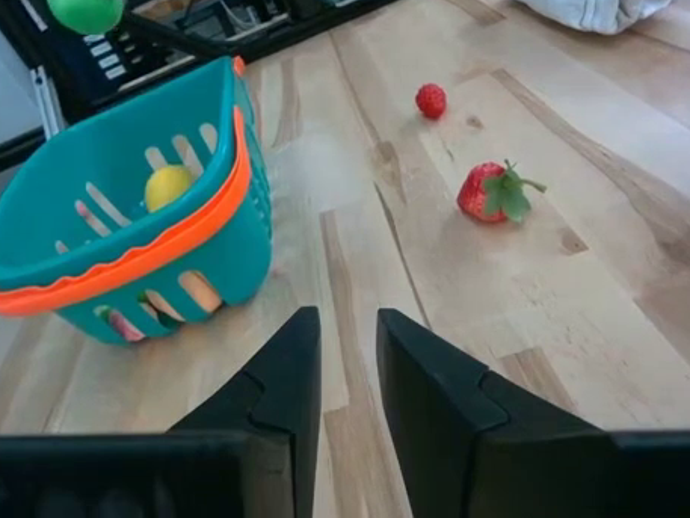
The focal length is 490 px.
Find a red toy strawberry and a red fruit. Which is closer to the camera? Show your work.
Red toy strawberry: pixel (491, 200), depth: about 26.7 cm
Red fruit: pixel (431, 95), depth: about 38.5 cm
Compare the depths: 26.7 < 38.5
Answer: red toy strawberry
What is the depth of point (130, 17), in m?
0.644
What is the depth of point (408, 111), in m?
0.416
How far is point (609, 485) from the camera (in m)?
0.039
